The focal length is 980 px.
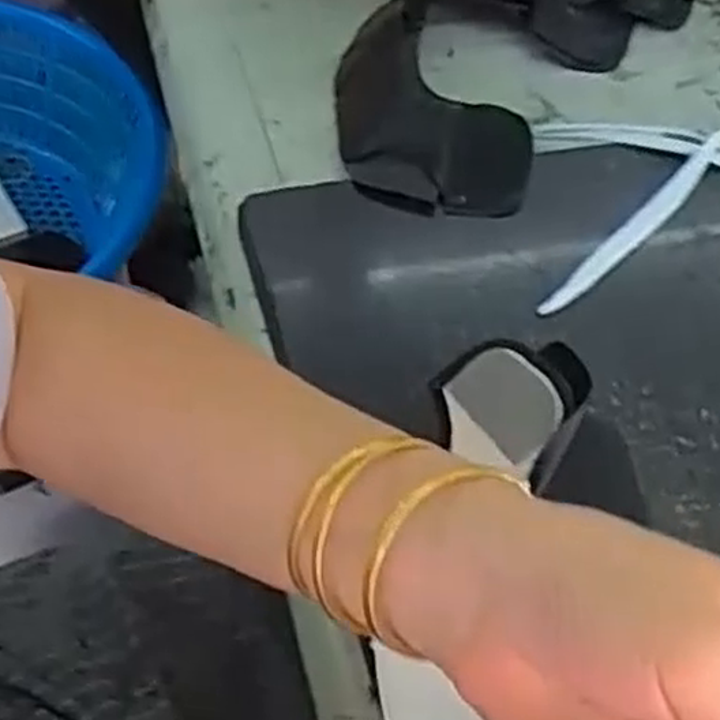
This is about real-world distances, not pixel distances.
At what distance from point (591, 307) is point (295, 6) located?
402 millimetres

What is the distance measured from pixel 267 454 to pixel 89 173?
2.674 feet

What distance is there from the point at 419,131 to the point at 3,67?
2.176ft

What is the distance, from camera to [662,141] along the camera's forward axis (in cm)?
61.2

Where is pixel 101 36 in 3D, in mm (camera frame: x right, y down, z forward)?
(-260, -326, 957)

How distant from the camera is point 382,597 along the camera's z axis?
26.6cm

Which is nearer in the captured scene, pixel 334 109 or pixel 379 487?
pixel 379 487

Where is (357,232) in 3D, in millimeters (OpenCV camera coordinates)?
(-1, -76, 581)

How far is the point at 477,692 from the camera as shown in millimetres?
254

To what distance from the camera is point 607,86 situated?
2.351 feet

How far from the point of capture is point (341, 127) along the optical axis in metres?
0.653

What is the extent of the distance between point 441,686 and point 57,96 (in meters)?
0.852

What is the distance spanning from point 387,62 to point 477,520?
45.5cm

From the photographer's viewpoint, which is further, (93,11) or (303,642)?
(93,11)

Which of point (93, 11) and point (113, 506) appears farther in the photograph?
point (93, 11)

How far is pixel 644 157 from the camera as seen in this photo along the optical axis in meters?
0.605

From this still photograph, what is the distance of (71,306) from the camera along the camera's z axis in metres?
0.340

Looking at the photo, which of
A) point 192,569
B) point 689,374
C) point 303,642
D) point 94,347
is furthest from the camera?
point 192,569

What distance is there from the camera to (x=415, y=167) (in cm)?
59.1

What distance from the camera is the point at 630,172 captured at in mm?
597

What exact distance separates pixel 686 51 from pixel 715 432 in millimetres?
404

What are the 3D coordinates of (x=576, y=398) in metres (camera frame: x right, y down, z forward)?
(0.089, 0.016, 0.413)

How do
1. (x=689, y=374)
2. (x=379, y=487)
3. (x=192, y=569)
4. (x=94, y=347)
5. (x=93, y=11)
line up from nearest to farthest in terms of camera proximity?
(x=379, y=487) < (x=94, y=347) < (x=689, y=374) < (x=192, y=569) < (x=93, y=11)
